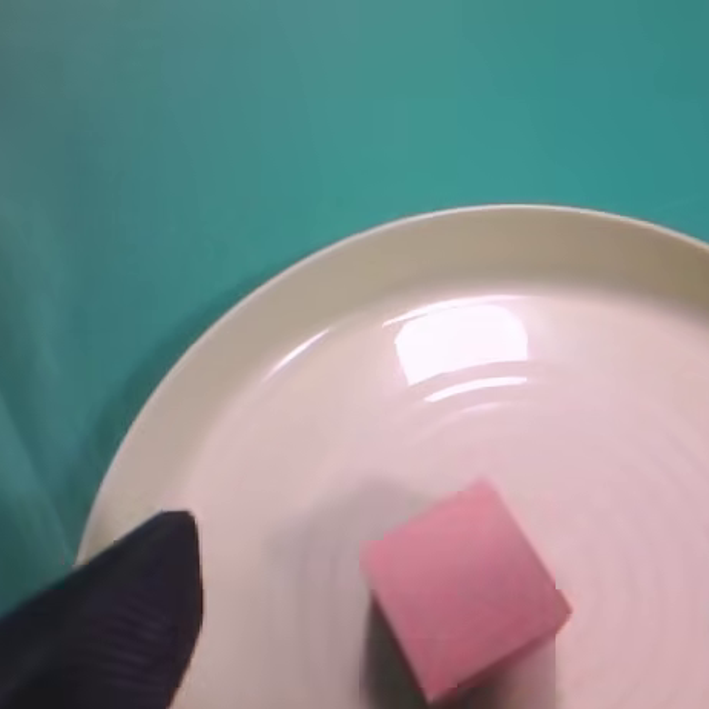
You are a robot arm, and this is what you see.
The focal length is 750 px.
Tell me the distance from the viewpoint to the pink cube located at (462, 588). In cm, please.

13.9 cm.

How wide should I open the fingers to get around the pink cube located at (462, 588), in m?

0.030 m.

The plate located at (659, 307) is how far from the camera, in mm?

205 mm.

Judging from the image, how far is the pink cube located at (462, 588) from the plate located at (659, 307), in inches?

4.0 in.

